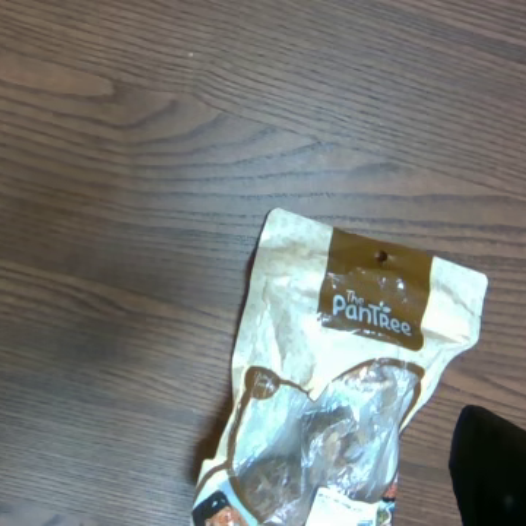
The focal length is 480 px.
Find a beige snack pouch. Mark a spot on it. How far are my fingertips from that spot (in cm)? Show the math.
Where the fingertips would meet: pixel (189, 432), depth ≈ 9.5 cm
Beige snack pouch: pixel (363, 313), depth ≈ 29.0 cm
Ahead = object depth - fingertip depth = 29.0 - 9.5 = 19.5 cm
Right of the fingertips ≈ 10.4 cm
Down from the fingertips ≈ -0.4 cm
Distance = √(ahead² + right² + down²) = √(19.5² + 10.4² + (-0.4)²) = 22.1 cm
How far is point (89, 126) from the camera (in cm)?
28.9
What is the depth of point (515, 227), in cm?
31.3
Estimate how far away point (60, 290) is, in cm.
30.0
